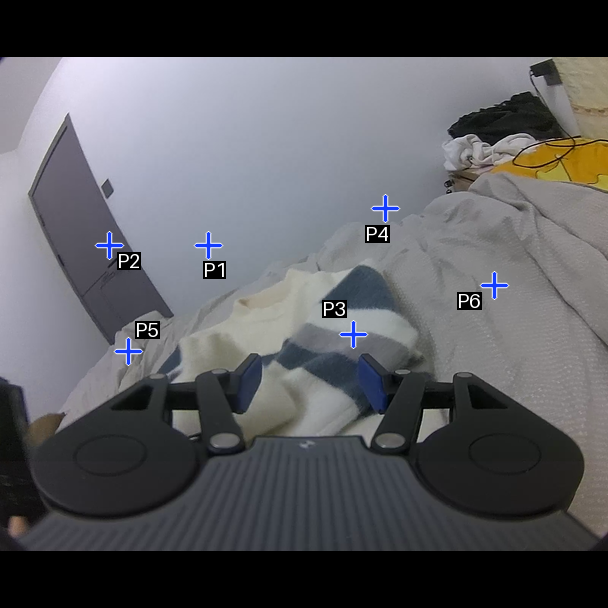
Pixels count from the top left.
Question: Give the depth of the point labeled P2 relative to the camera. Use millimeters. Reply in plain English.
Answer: The camera's distance to the point labeled P2 comes out to 1450 millimetres.

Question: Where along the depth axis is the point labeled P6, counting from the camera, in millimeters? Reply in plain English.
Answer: Relative to the camera, the point labeled P6 sits at a depth of 289 millimetres.

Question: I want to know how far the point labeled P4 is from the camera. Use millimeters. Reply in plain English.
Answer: The estimated depth of the point labeled P4 from the camera is 1021 millimetres.

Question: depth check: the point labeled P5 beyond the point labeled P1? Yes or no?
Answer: no

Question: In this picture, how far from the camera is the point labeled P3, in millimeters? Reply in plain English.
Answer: The depth of the point labeled P3 is 303 millimetres.

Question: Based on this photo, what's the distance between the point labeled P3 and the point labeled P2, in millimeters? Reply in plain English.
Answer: Measured in 3D, the distance from the point labeled P3 to the point labeled P2 is 1773 millimetres.

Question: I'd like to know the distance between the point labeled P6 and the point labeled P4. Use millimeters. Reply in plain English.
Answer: The direct distance between the point labeled P6 and the point labeled P4 works out to 808 millimetres.

